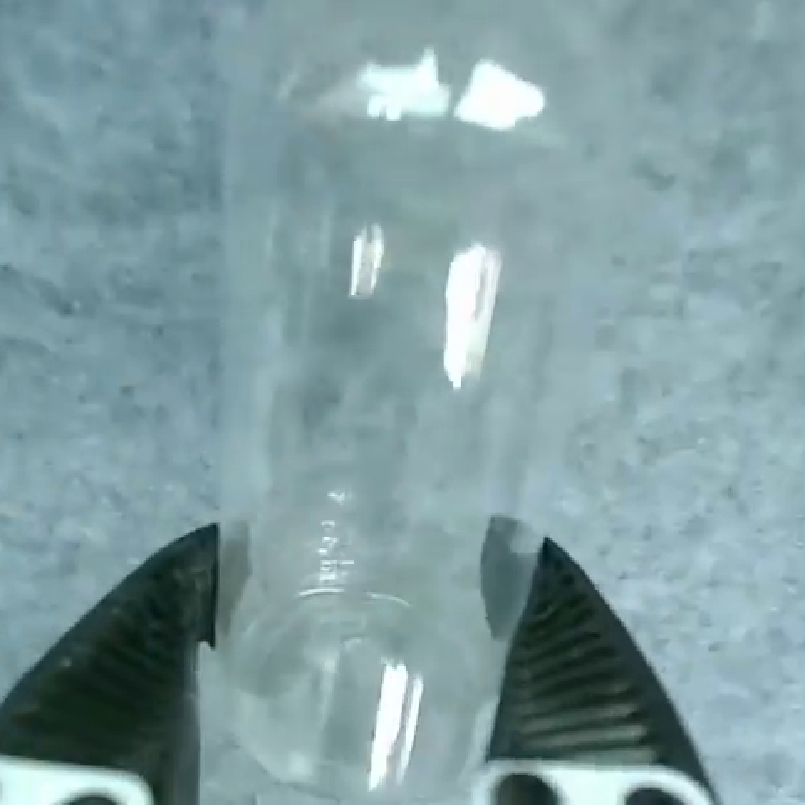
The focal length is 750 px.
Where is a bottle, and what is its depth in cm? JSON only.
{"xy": [411, 183], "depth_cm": 11.0}
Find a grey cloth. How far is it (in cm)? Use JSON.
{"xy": [4, 171], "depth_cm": 11.2}
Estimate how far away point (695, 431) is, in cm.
12.5
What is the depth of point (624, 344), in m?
0.119
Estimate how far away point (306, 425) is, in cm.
11.9
